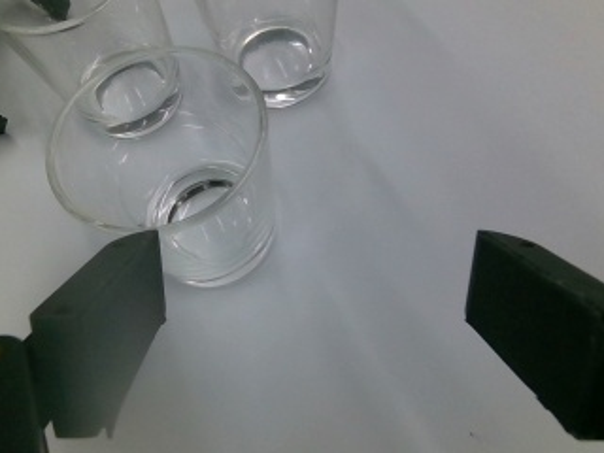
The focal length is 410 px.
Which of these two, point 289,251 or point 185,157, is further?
point 185,157

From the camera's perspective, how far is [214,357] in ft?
0.61

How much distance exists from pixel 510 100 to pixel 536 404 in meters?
0.15

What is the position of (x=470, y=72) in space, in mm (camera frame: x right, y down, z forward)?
(97, -88, 241)

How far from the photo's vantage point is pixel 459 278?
0.20 m

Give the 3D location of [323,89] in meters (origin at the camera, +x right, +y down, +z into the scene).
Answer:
(0.012, -0.080, 0.241)

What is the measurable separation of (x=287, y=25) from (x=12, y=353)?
22.3 centimetres

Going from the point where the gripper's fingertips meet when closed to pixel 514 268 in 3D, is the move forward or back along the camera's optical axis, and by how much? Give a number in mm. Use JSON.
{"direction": "back", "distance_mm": 27}

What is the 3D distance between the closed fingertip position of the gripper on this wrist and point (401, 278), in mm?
96

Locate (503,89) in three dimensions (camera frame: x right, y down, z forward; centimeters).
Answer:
(11.2, -7.7, 23.5)

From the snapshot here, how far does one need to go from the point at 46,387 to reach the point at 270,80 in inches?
8.10

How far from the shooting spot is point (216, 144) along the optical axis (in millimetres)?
229

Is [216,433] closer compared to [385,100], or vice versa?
[216,433]

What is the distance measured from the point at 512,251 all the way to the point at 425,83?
0.18 metres

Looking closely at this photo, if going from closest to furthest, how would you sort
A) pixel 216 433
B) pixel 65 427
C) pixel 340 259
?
pixel 65 427, pixel 216 433, pixel 340 259

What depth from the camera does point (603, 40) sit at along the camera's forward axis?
0.24 metres

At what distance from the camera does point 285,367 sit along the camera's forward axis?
7.19 inches

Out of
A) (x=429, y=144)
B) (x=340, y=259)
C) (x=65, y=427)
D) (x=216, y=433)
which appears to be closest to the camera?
(x=65, y=427)

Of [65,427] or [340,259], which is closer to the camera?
[65,427]

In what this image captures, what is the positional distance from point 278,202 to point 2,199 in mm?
157

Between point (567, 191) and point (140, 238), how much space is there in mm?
206

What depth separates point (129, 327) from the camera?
0.08 m

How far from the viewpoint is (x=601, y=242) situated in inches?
7.86

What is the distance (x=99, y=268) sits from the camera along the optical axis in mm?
78

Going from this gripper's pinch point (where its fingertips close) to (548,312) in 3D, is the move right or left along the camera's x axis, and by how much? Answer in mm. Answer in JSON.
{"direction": "right", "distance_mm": 42}

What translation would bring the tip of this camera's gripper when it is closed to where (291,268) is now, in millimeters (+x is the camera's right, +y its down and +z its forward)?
(-8, 14, 87)

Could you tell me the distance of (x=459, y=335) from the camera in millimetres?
186
